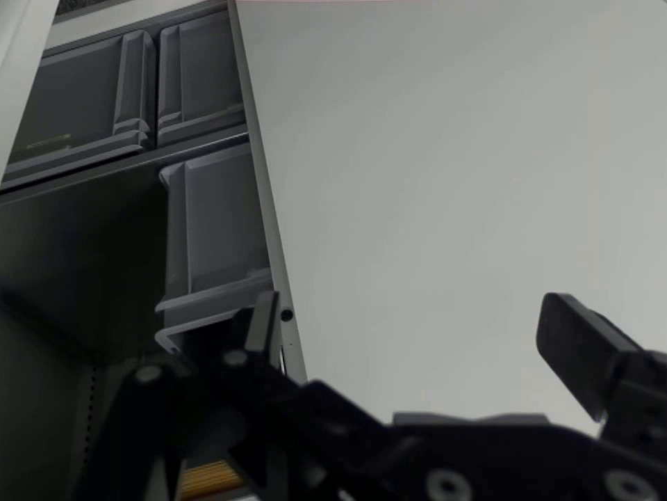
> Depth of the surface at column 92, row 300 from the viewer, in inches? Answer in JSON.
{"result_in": 42}
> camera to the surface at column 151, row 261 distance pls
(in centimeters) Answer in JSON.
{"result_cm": 100}
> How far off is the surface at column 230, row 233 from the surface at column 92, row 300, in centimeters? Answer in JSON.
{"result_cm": 56}
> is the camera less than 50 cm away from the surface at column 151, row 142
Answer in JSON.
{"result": false}
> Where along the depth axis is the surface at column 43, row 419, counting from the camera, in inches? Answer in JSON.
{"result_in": 40}
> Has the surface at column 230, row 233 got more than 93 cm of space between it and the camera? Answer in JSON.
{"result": false}
